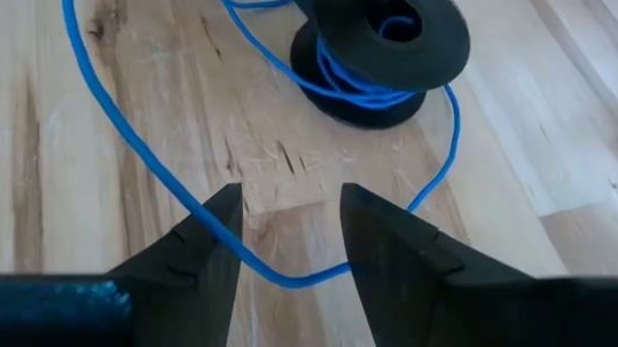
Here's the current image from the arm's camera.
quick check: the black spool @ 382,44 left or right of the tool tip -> Right
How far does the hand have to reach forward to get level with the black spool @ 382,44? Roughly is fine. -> 0.04 m
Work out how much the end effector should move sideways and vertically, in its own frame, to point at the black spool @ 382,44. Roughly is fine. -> Right 0.03 m; up 0.04 m
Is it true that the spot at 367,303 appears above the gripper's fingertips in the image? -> No
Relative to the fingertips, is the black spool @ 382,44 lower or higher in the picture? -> Higher
